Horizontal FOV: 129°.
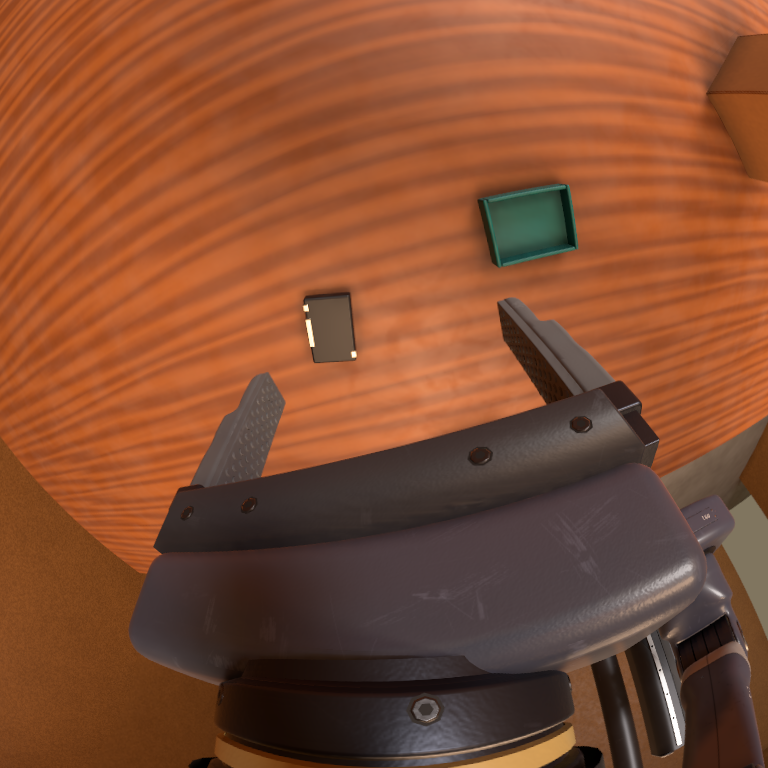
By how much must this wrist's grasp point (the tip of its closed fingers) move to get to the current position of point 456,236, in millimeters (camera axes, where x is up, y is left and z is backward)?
(91, -52, -68)

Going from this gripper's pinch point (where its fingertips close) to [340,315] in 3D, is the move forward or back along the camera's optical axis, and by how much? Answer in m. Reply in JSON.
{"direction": "forward", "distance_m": 0.090}

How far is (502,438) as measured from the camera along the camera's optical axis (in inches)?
2.44

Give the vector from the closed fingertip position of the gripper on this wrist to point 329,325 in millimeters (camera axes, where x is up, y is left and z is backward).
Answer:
(30, 40, -94)

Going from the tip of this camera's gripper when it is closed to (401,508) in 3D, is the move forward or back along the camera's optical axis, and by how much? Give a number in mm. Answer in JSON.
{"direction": "back", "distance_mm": 99}

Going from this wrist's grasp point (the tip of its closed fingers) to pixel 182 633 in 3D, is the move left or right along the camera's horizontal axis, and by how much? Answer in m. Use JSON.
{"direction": "left", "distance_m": 0.037}

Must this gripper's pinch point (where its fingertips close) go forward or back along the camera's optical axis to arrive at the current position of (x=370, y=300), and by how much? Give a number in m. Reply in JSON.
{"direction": "forward", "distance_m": 0.094}

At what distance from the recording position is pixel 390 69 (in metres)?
0.155

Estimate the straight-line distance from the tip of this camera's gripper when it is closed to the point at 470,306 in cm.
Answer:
12.8

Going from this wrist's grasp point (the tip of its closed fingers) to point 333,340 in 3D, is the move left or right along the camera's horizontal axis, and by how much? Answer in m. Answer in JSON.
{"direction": "left", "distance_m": 0.038}

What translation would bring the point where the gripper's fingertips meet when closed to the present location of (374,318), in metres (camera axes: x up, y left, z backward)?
(0.037, 0.007, -0.102)

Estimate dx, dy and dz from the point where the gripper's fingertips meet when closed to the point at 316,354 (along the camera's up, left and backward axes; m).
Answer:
(0.010, 0.053, -0.107)

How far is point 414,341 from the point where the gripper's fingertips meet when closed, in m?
0.119

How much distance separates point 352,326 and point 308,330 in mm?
33

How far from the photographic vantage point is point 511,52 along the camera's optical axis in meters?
0.142

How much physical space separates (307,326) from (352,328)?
3.4 cm

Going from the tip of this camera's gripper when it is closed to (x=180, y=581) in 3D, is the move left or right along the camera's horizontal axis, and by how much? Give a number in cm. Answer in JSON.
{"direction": "left", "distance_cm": 4.2}

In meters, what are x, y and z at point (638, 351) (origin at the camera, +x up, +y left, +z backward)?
(0.033, -0.258, -0.277)

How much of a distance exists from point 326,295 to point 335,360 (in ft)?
0.174

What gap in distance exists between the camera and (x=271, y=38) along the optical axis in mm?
135
